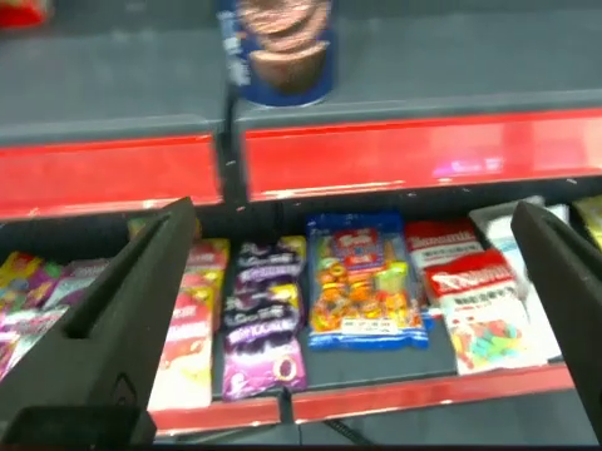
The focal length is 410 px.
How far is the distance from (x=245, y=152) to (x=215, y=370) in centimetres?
39.5

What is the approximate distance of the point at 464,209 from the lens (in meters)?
0.702

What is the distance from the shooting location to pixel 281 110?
0.758ft

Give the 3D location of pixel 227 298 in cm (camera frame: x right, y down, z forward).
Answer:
(-10.8, 10.8, 60.7)

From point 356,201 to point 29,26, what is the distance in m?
0.469

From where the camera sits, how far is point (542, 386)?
0.538 meters

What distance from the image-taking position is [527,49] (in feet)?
0.897

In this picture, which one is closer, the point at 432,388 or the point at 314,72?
the point at 314,72

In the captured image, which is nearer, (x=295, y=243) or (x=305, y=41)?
(x=305, y=41)

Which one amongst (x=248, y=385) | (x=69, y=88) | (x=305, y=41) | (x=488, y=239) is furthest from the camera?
(x=488, y=239)

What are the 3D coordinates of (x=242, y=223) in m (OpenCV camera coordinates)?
(-0.096, -0.002, 0.683)

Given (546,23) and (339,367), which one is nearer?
(546,23)

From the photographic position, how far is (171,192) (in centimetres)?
23.7

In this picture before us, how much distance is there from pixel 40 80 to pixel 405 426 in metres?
0.854

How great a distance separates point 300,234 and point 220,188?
0.458 metres

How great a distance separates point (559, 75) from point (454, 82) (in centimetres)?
6.7

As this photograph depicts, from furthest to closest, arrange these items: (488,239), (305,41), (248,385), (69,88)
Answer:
(488,239) > (248,385) > (69,88) > (305,41)

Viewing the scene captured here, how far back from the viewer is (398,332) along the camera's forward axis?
53.8cm

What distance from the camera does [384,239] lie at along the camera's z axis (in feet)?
2.091

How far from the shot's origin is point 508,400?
2.829ft

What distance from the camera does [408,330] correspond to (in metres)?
0.540

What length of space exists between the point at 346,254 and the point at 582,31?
0.400 meters

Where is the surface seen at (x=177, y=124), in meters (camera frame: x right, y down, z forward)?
(-0.067, -0.054, 0.227)
